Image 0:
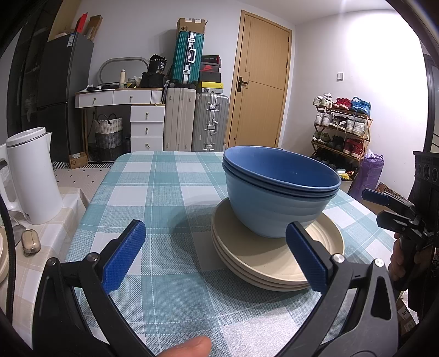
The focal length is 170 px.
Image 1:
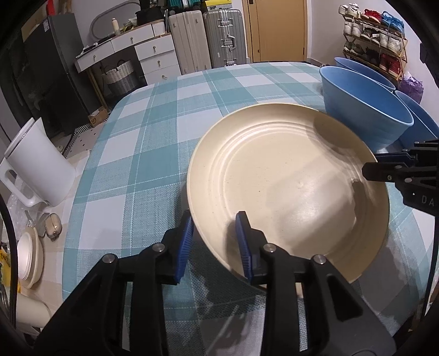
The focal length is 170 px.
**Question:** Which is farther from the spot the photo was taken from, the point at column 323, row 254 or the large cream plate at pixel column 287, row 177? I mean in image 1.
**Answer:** the large cream plate at pixel column 287, row 177

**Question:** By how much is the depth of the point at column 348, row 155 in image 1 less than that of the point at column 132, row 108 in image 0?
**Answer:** 124 cm

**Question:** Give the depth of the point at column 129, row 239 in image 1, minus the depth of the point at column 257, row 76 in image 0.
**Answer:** -193 cm

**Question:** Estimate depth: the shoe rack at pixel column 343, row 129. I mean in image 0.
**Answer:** about 125 cm

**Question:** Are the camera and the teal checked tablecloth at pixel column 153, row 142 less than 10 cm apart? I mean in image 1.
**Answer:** no

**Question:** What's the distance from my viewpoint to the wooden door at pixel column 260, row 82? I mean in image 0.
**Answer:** about 214 cm

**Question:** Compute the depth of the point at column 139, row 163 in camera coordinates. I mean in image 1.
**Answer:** about 23 cm

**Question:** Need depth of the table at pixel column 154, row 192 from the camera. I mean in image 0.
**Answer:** about 33 cm

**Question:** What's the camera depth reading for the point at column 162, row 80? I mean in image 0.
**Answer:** about 144 cm

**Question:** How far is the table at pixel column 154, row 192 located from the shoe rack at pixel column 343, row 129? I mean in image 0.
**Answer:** about 171 cm

